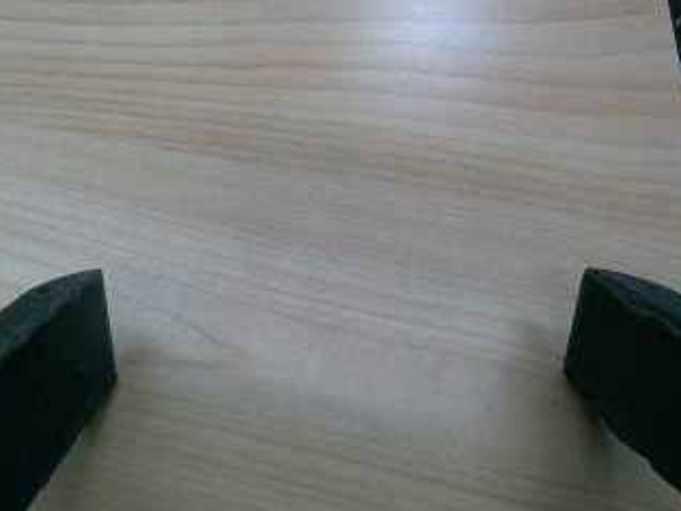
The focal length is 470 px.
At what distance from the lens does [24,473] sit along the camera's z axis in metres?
0.058

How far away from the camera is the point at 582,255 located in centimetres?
11.4

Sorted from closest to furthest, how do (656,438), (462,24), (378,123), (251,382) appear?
1. (656,438)
2. (251,382)
3. (378,123)
4. (462,24)

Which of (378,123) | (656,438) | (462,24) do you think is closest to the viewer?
(656,438)

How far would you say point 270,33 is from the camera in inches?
5.55

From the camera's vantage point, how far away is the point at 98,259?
0.104 meters

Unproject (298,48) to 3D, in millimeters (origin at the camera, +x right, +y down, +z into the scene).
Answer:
(-13, -62, 139)

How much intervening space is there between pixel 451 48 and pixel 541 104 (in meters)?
0.031

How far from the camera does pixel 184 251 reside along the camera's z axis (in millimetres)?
107

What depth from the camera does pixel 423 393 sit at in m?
0.097

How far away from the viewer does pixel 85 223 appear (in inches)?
4.25

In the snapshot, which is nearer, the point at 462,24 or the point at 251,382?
the point at 251,382

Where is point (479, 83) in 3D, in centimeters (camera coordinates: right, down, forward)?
(3.9, -4.9, 13.7)

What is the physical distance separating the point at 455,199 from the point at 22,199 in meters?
0.107

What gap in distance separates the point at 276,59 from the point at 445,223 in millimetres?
69

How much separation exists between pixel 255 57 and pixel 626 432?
0.411 feet

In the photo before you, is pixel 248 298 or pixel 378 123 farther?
pixel 378 123

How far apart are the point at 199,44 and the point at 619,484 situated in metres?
0.149

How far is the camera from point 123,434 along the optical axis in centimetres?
8.8

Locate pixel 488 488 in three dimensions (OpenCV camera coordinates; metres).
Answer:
(0.027, 0.044, 0.090)

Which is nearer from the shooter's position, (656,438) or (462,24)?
(656,438)

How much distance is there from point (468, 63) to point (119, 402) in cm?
12.8

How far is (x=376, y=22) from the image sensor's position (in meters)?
0.146
